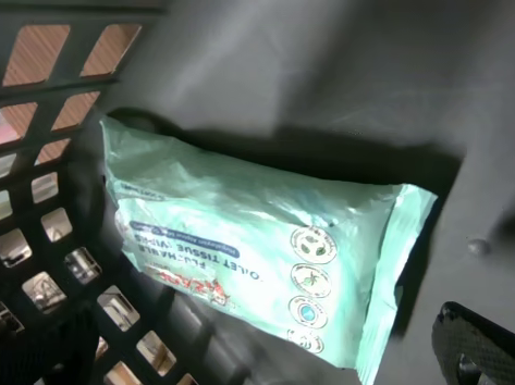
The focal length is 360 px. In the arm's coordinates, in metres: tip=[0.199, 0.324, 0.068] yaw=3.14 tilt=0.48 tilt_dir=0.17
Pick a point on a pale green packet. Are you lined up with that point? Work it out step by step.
Pale green packet: at (280, 244)
Spot straight below the gripper: (296, 264)
Offset right in the image ≈ -0.006 m
Offset up in the image ≈ 0.006 m
Image right, in the arm's axes = (cos(yaw), sin(yaw)) = (cos(3.14), sin(3.14)) = (-1.000, 0.002)
Image up, in the arm's axes = (-sin(yaw), cos(yaw)) = (-0.002, -1.000)
Move = offset right * image right + offset up * image up = -0.006 * (-1.000, 0.002) + 0.006 * (-0.002, -1.000) = (0.006, -0.006) m
Goal = tip + move = (0.199, 0.324) + (0.006, -0.006) = (0.205, 0.318) m
Length of the move = sqrt(0.006^2 + (-0.006)^2) = 0.008 m
Lined up (within 0.02 m)? 0.008 < 0.02, so yes
